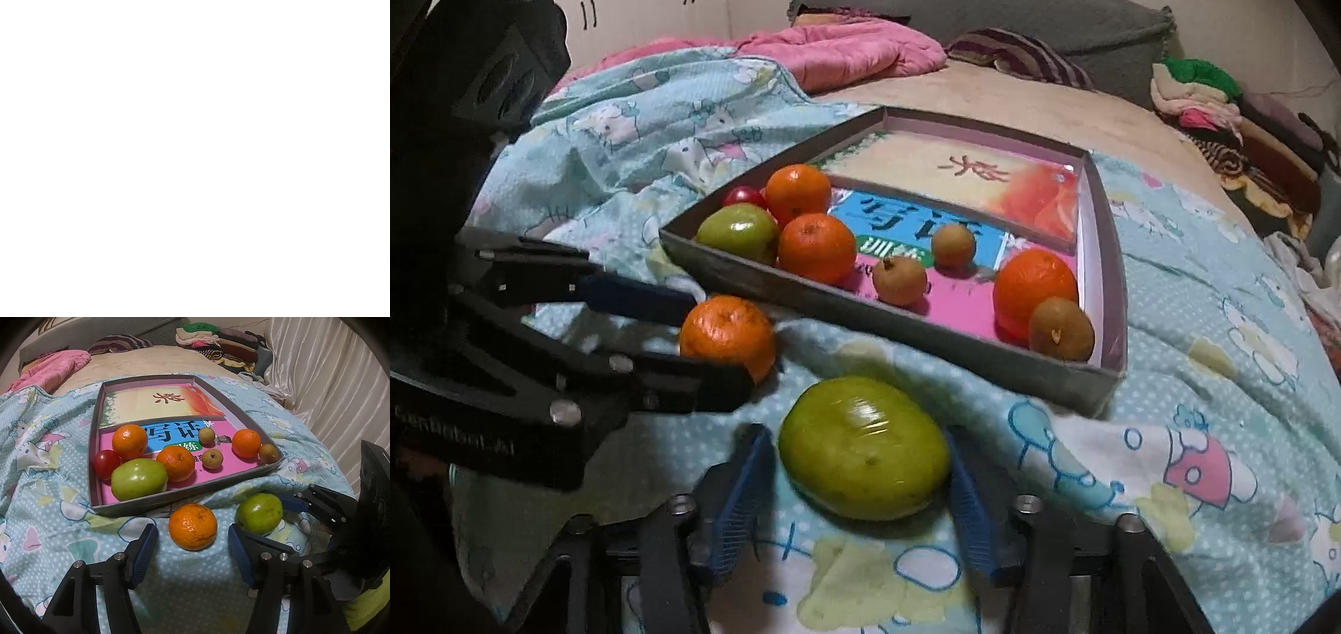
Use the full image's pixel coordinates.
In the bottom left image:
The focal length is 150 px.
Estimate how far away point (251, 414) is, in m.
0.280
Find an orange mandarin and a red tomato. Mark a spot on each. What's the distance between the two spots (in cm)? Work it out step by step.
Orange mandarin: at (192, 526), depth ~ 11.0 cm
Red tomato: at (106, 464), depth ~ 12.1 cm
Difference across the image ~ 9.5 cm
Depth difference = 12.1 - 11.0 = 1.1 cm
Total distance = sqrt(difference across the image**2 + depth difference**2) = sqrt(9.5**2 + 1.1**2) = 9.6 cm
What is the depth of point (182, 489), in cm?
11.6
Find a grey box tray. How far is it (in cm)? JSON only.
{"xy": [156, 503], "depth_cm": 11.8}
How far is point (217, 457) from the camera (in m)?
0.157
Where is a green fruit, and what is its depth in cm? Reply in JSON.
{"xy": [138, 479], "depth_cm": 10.8}
